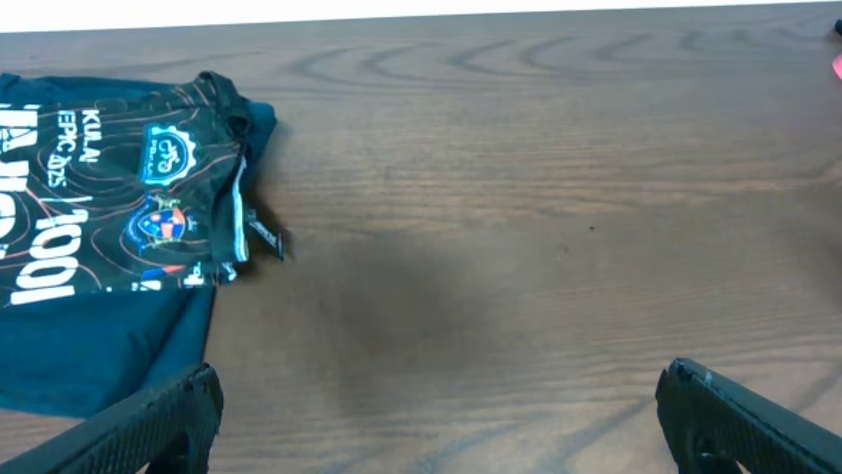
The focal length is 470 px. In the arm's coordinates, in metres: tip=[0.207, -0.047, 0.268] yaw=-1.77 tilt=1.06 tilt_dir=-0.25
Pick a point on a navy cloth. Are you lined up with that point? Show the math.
Navy cloth: pixel (79, 350)
Spot straight below the gripper: below the picture
Gap right in the picture ≈ -0.213 m
Gap up in the picture ≈ 0.070 m
Picture right, in the arm's axes = (cos(yaw), sin(yaw)) = (cos(-1.77), sin(-1.77)) = (-0.198, -0.980)
Picture up, in the arm's axes = (-sin(yaw), cos(yaw)) = (0.980, -0.198)
Move = gap right × picture right + gap up × picture up = -0.213 × (-0.198, -0.980) + 0.070 × (0.980, -0.198) = (0.111, 0.195) m
Target = tip + move = (0.207, -0.047) + (0.111, 0.195) = (0.318, 0.148) m
Length of the move = √(0.111² + 0.195²) = 0.224 m
Lined up (within 0.02 m)? 0.224 ≥ 0.02, so no
